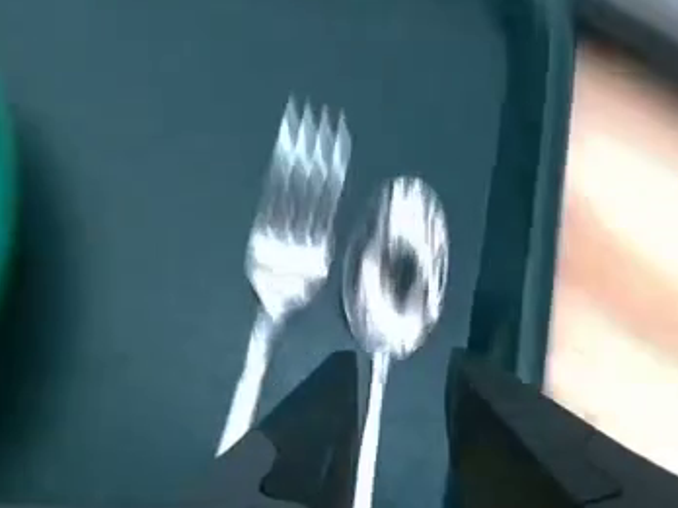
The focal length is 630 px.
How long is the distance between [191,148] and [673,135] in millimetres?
206

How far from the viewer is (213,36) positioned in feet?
0.90

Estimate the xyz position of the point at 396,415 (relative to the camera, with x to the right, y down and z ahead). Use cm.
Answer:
(1.9, 5.4, 20.7)

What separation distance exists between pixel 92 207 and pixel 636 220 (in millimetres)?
211

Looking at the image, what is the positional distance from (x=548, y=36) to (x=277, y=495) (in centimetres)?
25.6

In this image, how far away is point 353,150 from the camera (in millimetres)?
254

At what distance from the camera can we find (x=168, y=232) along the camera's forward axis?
0.23 metres

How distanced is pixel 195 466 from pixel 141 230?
86 mm

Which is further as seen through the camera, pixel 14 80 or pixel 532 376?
pixel 14 80

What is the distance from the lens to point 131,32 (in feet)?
0.89

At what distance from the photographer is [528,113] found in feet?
0.83

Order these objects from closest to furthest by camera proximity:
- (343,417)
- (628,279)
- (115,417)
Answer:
1. (343,417)
2. (115,417)
3. (628,279)

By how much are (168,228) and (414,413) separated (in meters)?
0.11

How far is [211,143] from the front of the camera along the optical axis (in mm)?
249

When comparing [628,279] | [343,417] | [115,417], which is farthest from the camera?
[628,279]

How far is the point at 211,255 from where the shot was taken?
0.745ft

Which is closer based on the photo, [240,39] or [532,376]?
[532,376]

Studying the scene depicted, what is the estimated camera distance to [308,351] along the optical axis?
0.701 feet

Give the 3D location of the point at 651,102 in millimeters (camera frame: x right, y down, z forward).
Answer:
(140, -68, 282)

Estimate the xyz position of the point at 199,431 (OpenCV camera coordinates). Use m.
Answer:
(-0.045, 0.057, 0.200)

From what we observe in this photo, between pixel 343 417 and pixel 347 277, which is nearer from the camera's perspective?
pixel 343 417

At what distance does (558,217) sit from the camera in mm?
231
